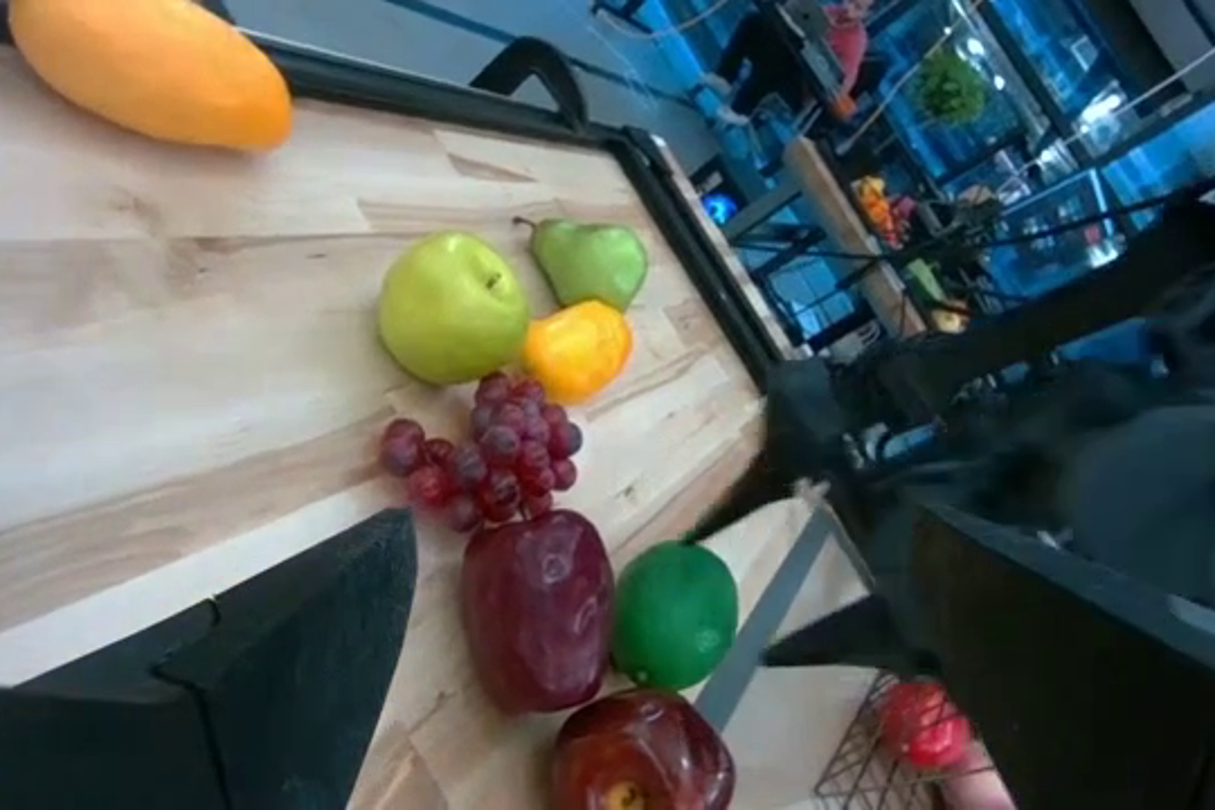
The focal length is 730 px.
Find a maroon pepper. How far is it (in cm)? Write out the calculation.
Location: (538, 608)
Endpoints: (531, 518), (546, 708)
Apparent size = sqrt((546 - 531)^2 + (708 - 518)^2) = 191 px
Physical size: about 7.9 cm
Distance from the camera = focal length * physical size / apparent size = 730 * 7.9 / 191 = 30.2 cm
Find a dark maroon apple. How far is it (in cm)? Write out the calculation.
Location: (642, 754)
Endpoints: (554, 749), (727, 749)
Apparent size = 727 - 554 = 173 px
Physical size: about 7.3 cm
Distance from the camera = focal length * physical size / apparent size = 730 * 7.3 / 173 = 30.8 cm
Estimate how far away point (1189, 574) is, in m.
0.223
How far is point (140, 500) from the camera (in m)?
0.251
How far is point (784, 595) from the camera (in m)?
0.576
